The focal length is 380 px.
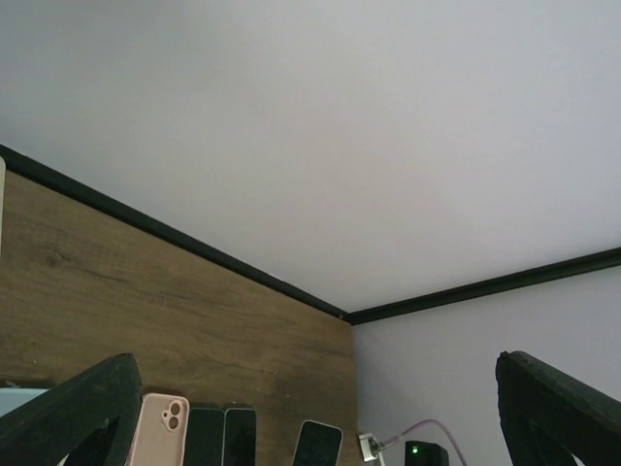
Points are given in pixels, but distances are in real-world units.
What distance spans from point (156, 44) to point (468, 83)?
325mm

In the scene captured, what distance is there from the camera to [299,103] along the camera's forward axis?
1.420 feet

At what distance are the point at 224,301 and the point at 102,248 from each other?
0.753 feet

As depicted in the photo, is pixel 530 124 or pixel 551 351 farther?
pixel 551 351

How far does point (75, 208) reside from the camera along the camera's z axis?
1.681 ft

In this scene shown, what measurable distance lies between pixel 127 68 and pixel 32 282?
0.892 ft

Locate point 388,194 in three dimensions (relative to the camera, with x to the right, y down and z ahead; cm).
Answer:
(11.5, -6.5, 59.2)

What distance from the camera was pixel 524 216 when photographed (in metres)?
0.657

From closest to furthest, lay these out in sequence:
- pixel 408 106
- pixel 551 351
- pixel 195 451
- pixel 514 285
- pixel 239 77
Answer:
pixel 239 77
pixel 408 106
pixel 195 451
pixel 551 351
pixel 514 285

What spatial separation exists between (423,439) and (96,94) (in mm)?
913

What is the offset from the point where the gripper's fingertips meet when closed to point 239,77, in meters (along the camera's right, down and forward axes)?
(-0.080, -0.203, 0.306)

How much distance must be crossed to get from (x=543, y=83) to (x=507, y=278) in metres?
0.568

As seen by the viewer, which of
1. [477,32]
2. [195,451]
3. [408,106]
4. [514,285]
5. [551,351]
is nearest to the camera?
[477,32]

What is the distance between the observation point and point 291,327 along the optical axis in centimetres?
81.6

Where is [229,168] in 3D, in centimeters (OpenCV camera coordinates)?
(-11.8, -9.4, 53.0)

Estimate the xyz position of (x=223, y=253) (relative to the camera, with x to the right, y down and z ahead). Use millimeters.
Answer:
(-177, 34, 743)

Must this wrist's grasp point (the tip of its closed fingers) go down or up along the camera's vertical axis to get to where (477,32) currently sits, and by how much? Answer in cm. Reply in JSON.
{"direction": "up", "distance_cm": 23.0}

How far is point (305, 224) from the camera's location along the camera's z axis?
0.663 meters

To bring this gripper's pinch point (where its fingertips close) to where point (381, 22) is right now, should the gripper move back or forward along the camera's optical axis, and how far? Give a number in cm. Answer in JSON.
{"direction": "forward", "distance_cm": 25.7}

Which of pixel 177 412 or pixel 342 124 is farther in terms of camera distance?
pixel 177 412

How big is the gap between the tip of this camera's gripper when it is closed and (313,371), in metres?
0.783

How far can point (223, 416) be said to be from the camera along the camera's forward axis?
593 mm

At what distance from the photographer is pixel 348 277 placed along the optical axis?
86.3cm

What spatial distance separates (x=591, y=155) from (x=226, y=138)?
1.631 ft

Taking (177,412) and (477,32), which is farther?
(177,412)

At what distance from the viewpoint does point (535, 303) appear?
84.4 cm

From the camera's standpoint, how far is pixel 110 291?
0.516 m
